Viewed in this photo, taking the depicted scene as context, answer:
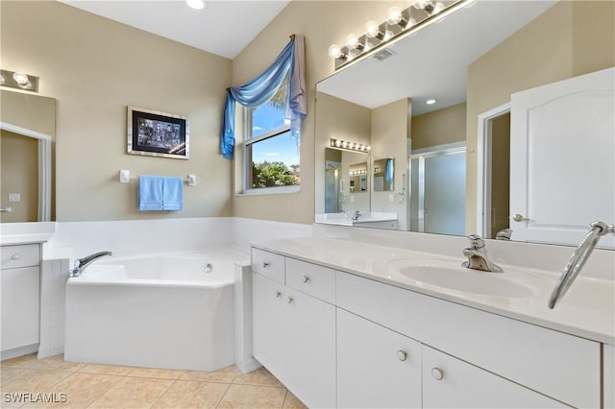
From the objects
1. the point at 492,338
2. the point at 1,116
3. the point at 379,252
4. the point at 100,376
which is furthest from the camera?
the point at 1,116

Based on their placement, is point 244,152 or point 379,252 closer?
point 379,252

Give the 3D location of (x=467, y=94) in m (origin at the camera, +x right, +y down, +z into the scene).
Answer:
(0.73, -0.50, 1.23)

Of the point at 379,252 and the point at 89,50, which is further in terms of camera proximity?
the point at 89,50

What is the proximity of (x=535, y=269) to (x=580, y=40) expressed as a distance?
81cm

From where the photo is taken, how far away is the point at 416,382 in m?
0.84

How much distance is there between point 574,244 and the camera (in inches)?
36.6

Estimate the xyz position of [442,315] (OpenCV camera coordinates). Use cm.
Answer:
(38, 31, 77)

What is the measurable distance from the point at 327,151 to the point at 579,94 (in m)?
1.29

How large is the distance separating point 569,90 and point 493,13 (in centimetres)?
47

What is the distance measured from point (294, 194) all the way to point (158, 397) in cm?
154

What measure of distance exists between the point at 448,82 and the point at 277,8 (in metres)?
1.73

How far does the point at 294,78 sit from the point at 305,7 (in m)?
0.57

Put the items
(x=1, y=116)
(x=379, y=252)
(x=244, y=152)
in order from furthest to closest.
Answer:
(x=244, y=152)
(x=1, y=116)
(x=379, y=252)

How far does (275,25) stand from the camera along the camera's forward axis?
7.89 ft

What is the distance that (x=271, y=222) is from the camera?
249 cm

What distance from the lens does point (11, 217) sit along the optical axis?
2049 millimetres

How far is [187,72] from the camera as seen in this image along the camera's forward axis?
9.23 feet

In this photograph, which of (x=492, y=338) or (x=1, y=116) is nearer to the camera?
(x=492, y=338)

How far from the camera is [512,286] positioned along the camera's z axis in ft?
2.96

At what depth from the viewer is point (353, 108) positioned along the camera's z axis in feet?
5.82

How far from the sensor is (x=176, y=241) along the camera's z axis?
2744 millimetres

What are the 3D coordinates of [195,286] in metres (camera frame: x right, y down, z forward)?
(-0.71, 0.52, 1.72)
